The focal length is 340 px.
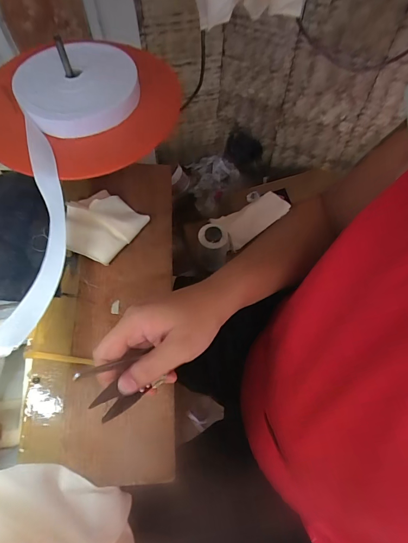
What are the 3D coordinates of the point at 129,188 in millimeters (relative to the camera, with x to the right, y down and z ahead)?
(-101, -113, 463)

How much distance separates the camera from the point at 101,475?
32.5 centimetres

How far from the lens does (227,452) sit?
1.600 ft

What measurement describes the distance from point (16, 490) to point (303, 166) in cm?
106.6

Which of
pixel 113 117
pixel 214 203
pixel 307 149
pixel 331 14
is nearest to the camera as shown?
pixel 113 117

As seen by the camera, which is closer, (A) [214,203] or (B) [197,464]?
(B) [197,464]

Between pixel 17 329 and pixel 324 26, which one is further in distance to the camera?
pixel 324 26

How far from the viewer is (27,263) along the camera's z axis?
0.389 m

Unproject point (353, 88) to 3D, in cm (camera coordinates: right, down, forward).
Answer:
(36.6, -44.8, 82.8)

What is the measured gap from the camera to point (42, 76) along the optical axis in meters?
0.376

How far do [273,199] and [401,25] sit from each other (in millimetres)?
414

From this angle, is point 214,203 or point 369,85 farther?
point 214,203

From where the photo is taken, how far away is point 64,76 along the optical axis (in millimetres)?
380

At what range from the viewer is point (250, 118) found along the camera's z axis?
3.376ft

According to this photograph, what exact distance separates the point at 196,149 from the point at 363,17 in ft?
1.960

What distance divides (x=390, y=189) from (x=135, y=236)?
0.292m

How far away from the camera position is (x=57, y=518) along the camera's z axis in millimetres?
291

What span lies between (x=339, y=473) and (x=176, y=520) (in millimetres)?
279

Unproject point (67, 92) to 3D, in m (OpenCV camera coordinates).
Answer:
(-0.151, -0.198, 0.375)

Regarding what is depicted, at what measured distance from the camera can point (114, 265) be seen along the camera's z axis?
419 millimetres

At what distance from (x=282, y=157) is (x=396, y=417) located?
987mm

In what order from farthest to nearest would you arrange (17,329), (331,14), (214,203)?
(214,203)
(331,14)
(17,329)

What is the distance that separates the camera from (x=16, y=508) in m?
0.269
